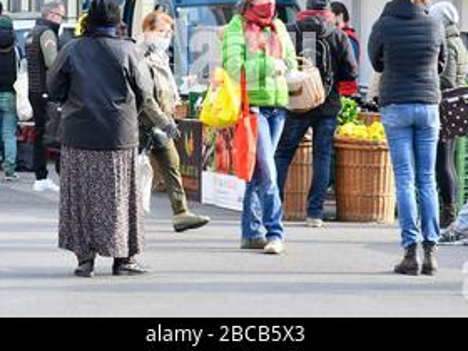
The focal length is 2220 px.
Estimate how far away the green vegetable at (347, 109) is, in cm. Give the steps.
Endpoints: (344, 96), (344, 124)
Physical size: about 22.6 cm
Size in pixels = 124 - 96 = 28 px
Distance from the camera = focal length * physical size / size in pixels = 2220 * 22.6 / 28 = 1791.9 cm
